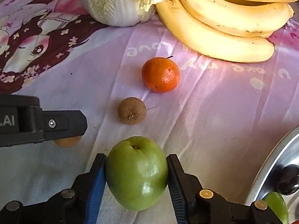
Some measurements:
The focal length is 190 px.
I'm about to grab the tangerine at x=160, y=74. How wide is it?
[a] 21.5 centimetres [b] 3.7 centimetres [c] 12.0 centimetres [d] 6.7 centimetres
[b]
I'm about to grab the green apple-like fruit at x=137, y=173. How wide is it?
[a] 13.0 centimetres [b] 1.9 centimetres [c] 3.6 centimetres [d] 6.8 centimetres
[c]
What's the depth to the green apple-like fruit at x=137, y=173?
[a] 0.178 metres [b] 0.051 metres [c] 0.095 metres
[c]
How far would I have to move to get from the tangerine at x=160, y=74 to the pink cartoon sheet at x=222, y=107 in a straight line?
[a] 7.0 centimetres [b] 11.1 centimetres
[a]
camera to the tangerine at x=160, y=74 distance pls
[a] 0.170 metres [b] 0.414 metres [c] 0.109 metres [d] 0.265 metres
[a]
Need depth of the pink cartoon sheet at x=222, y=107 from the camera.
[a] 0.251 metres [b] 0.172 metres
[b]
